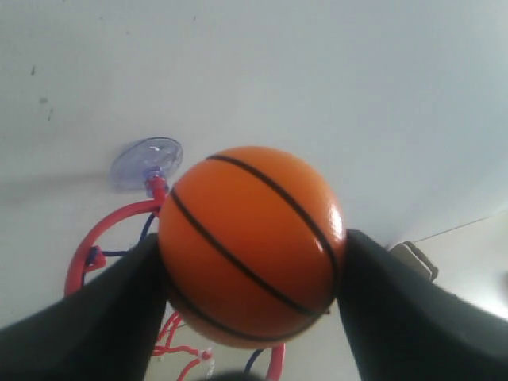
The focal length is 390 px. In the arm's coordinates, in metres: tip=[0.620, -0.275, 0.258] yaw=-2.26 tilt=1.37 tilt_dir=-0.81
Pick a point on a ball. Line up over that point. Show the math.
Ball: at (252, 245)
Going straight down, the gripper lands at: (257, 277)
Offset right in the picture: about -0.013 m
Offset up in the picture: about -0.009 m, after correcting for the viewing angle (in raw pixels, the point is above the landing spot)
Picture right, in the arm's axes = (cos(yaw), sin(yaw)) = (cos(-2.26), sin(-2.26)) = (-0.636, -0.772)
Picture up, in the arm's axes = (-sin(yaw), cos(yaw)) = (0.772, -0.636)
Move = offset right * picture right + offset up * picture up = -0.013 * (-0.636, -0.772) + (-0.009) * (0.772, -0.636) = (0.001, 0.016) m
Goal = tip + move = (0.620, -0.275) + (0.001, 0.016) = (0.621, -0.259) m
Length of the move = sqrt(0.001^2 + 0.016^2) = 0.016 m
Lined up already (within 0.02 m)? 0.016 < 0.02, so yes
